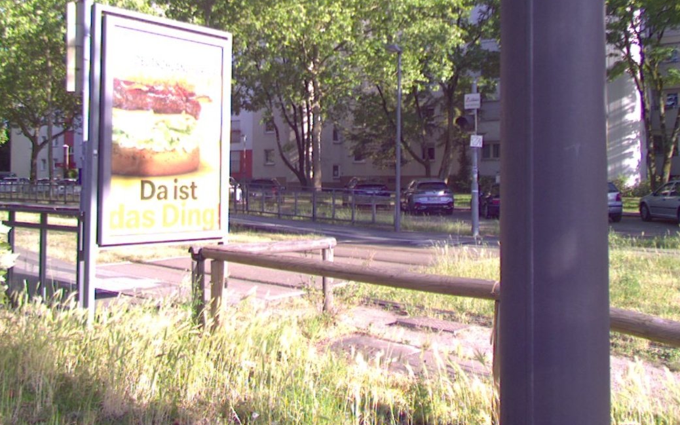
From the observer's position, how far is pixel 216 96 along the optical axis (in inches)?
242

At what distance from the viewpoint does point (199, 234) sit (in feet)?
19.7

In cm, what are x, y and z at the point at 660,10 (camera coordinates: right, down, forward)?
(1414, -873, 2897)

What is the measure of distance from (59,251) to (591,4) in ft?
37.6

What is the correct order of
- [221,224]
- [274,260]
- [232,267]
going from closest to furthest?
[221,224], [232,267], [274,260]

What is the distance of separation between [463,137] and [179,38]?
38887mm

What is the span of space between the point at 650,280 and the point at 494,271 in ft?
6.46

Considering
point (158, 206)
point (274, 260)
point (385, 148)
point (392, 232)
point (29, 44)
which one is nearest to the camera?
point (158, 206)

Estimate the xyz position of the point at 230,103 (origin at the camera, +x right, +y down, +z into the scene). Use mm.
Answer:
(-1071, -1035, 6266)

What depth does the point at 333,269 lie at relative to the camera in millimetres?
9966

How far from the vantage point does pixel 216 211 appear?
6135 mm

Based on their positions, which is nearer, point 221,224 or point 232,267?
point 221,224

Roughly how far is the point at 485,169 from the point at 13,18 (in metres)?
31.4

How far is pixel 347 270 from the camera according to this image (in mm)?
9684

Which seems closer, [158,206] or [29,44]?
[158,206]

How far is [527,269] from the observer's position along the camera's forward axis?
914 centimetres

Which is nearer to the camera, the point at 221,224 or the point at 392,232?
the point at 221,224

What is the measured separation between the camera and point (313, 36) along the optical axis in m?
26.1

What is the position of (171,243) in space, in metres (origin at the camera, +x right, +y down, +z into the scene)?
(-1.52, 0.27, 5.86)

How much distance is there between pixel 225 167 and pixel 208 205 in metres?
0.39

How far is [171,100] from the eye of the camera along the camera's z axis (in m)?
5.76

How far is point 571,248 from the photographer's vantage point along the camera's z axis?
37.3 ft

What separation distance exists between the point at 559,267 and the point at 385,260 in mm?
2799
